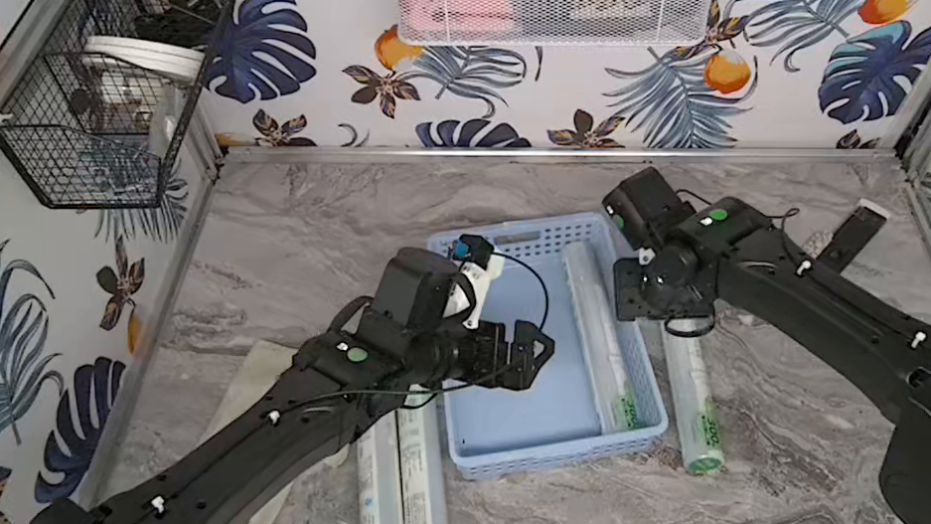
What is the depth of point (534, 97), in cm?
120.1
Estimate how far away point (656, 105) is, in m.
1.221
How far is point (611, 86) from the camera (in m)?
1.183
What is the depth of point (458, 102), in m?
1.208
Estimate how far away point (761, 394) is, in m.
0.973
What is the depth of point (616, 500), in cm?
88.2
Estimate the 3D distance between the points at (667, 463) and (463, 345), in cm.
34.9
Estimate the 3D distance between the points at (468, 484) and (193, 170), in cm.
72.7
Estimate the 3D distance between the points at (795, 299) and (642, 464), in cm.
41.8
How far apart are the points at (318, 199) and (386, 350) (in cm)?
59.4
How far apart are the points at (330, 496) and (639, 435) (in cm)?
37.5
